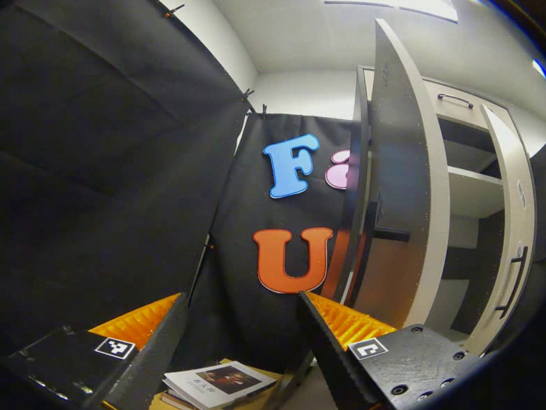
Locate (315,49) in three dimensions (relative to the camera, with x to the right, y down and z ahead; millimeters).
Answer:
(425, -1504, 1470)

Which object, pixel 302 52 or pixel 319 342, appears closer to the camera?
pixel 319 342

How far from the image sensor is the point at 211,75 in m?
0.729

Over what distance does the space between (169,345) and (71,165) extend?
0.527 meters

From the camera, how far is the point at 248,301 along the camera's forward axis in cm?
83.1

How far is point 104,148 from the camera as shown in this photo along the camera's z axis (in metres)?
0.435

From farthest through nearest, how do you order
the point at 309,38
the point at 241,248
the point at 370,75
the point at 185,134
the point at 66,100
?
the point at 309,38 > the point at 241,248 > the point at 185,134 > the point at 370,75 > the point at 66,100

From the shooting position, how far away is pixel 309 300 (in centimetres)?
14.0

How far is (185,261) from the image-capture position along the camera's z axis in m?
0.782

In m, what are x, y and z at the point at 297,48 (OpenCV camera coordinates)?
(0.268, -1.527, 1.496)

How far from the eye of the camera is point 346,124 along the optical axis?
100.3 cm

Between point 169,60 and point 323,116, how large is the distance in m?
0.799

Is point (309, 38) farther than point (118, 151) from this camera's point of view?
Yes

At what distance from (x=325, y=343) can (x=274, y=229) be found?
82.3cm

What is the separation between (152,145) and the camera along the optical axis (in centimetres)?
57.9

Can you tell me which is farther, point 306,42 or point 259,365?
point 306,42

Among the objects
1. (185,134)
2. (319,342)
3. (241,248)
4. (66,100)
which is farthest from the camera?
(241,248)

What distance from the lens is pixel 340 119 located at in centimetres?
102.2

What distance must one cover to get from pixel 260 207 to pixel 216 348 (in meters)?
0.758

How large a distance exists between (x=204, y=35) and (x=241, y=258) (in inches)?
60.71

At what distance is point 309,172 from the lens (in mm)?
975

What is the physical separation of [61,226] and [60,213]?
0.037 meters

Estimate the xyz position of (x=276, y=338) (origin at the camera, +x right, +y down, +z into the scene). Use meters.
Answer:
(0.036, 0.620, 0.765)
